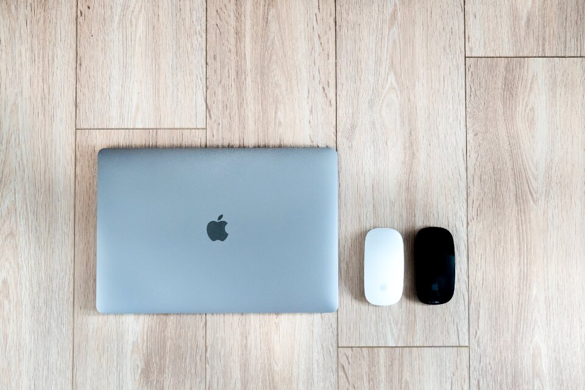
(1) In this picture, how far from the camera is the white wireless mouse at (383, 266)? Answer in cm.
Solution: 83.5 cm
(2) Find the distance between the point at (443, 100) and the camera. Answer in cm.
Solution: 88.0 cm
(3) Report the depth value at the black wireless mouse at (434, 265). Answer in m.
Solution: 0.837 m
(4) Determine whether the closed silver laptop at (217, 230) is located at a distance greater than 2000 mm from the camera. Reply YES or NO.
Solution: NO
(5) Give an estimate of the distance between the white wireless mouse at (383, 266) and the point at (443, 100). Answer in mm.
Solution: 272 mm
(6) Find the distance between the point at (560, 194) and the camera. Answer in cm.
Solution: 87.9 cm
